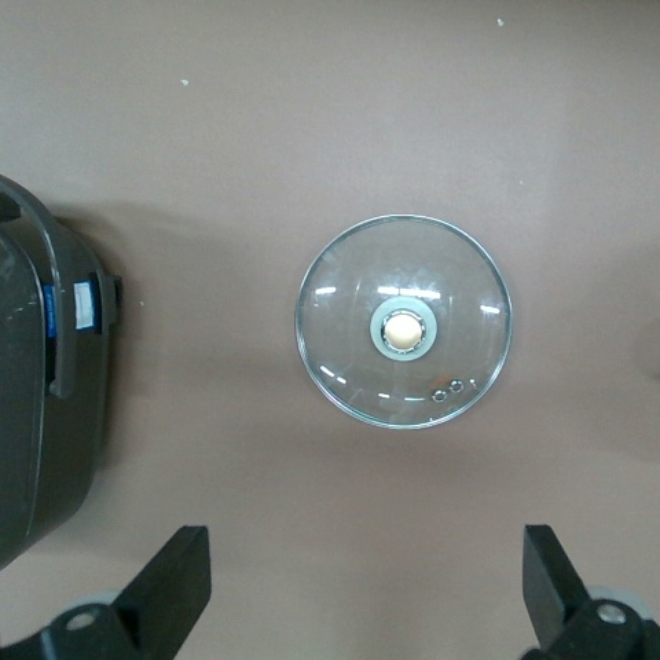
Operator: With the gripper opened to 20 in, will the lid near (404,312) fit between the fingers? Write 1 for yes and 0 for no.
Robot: 1
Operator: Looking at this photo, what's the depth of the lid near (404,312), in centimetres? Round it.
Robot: approximately 58 cm
